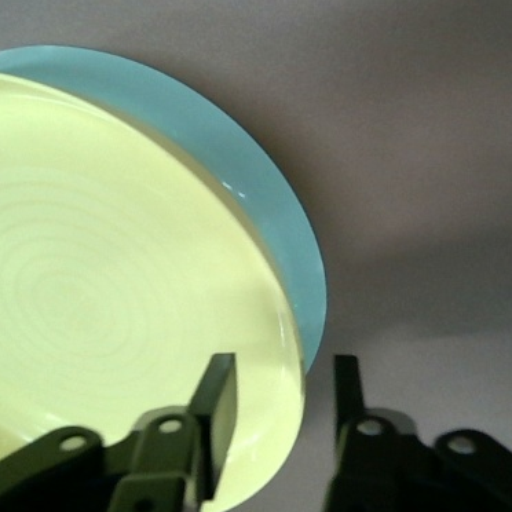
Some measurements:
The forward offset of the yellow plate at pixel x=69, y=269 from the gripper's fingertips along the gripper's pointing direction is 33 mm.
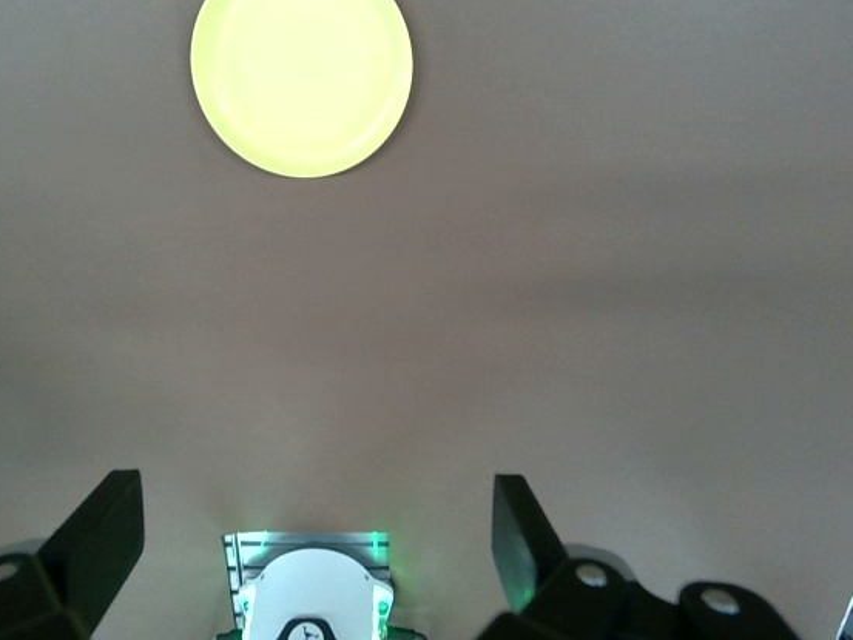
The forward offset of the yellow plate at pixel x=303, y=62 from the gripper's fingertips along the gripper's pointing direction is 369 mm.
